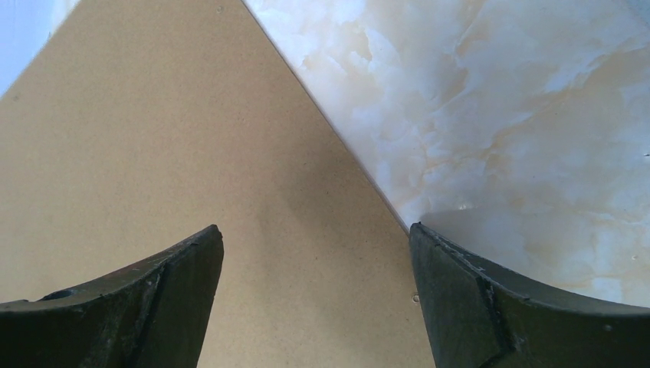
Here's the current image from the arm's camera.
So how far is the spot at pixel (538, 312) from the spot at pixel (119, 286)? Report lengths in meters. 0.092 m.
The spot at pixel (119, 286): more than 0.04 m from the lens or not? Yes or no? Yes.
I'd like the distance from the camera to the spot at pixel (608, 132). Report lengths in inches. 4.1 in.
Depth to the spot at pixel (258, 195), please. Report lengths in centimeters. 19.8 cm.
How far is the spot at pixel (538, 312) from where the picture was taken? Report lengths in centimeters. 6.2 cm.
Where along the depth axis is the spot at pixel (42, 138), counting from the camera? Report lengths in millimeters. 295 mm.
